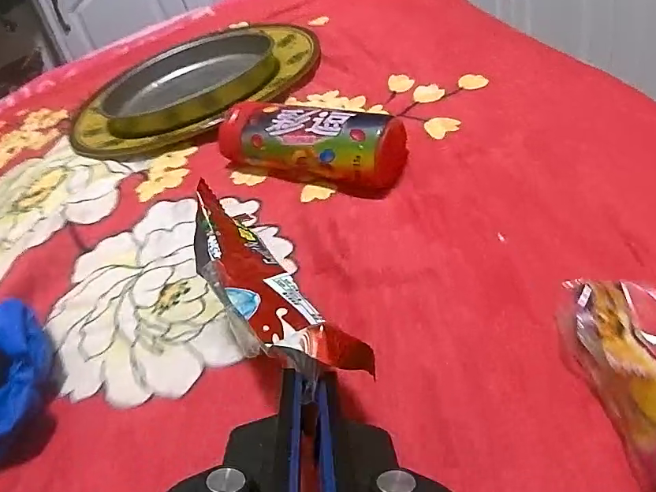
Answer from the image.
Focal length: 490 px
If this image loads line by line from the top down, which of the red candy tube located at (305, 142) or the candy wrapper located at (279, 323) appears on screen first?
the red candy tube
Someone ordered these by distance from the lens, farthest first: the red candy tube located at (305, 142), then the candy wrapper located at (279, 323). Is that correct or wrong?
correct
